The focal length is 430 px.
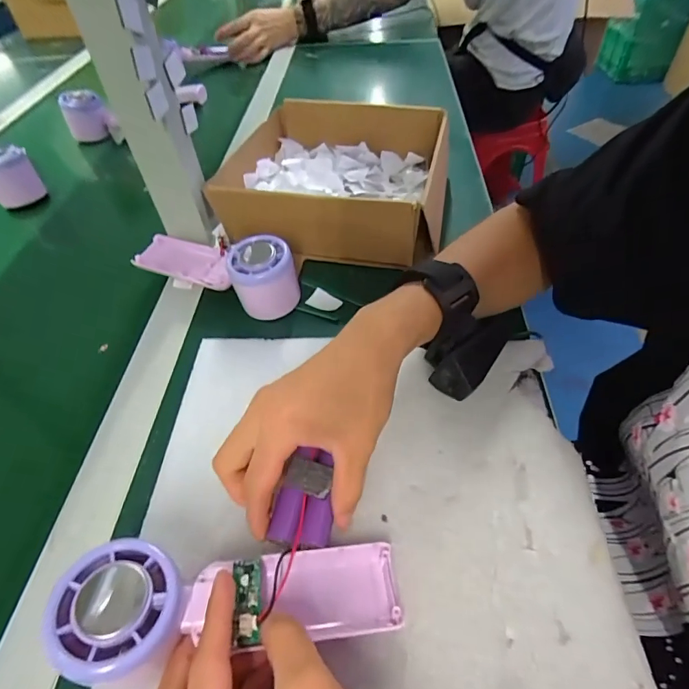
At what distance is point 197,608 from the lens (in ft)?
0.711

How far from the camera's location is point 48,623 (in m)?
0.189

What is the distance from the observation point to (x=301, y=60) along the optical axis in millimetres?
851

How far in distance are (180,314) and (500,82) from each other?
109.6 cm

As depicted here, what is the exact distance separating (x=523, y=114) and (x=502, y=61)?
19.7cm

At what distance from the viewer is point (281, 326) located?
0.384 m

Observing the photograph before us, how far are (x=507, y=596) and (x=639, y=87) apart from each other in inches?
110.03

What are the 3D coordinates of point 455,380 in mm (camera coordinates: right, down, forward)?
(74, 24, 290)

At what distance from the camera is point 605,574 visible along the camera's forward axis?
0.241 m

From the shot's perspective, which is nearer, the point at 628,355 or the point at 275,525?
the point at 275,525

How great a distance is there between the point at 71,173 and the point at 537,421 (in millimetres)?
747

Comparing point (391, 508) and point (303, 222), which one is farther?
point (303, 222)

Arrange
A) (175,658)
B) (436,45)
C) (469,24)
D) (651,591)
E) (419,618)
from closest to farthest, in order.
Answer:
1. (175,658)
2. (419,618)
3. (651,591)
4. (436,45)
5. (469,24)

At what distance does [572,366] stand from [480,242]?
0.142m

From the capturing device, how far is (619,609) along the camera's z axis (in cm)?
23.2

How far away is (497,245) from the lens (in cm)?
32.7

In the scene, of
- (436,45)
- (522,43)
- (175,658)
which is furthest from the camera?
(522,43)

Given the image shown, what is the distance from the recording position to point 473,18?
1.171m

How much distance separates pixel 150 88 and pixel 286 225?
0.489 feet

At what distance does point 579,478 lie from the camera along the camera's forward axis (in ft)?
0.909

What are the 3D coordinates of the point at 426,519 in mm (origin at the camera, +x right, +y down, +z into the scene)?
(51, 109, 270)

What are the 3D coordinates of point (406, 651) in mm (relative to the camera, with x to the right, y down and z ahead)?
(33, 159, 226)

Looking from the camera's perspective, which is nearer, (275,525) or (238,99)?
(275,525)
